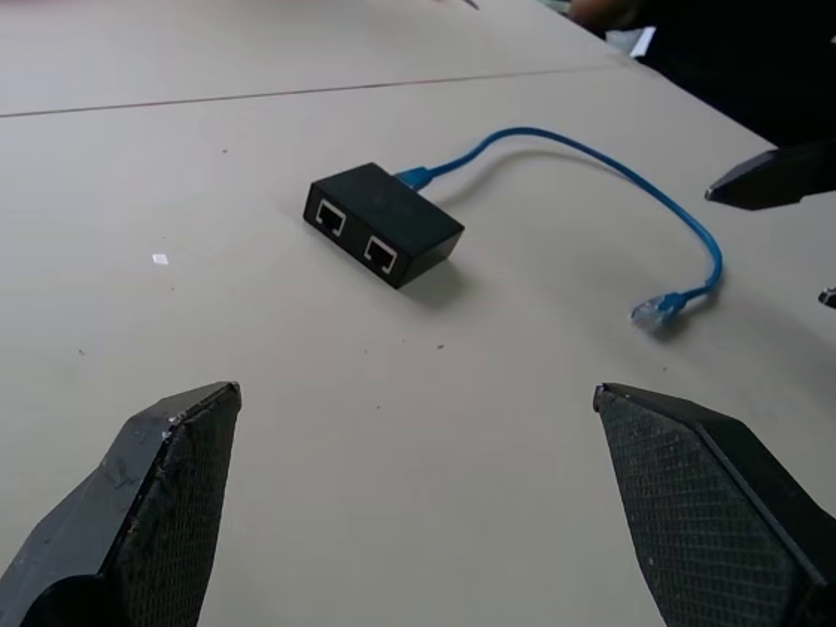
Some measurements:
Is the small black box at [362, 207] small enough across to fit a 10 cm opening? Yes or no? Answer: Yes
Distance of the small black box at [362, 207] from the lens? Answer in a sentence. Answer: The camera sees the small black box at [362, 207] at a depth of 25.0 cm.
